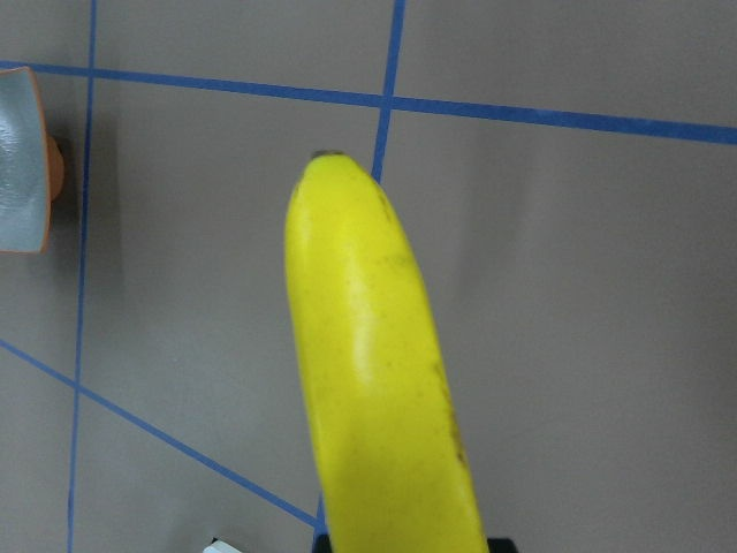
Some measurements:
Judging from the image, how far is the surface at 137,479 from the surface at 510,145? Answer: 0.593m
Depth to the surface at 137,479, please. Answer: 0.661m
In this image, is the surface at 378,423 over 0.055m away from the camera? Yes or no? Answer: Yes
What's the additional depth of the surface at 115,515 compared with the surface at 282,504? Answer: 0.154m
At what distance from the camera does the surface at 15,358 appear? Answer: 0.781m
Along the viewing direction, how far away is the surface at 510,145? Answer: 0.387m
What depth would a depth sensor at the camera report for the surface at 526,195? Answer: 0.385m
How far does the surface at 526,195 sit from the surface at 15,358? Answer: 0.771m
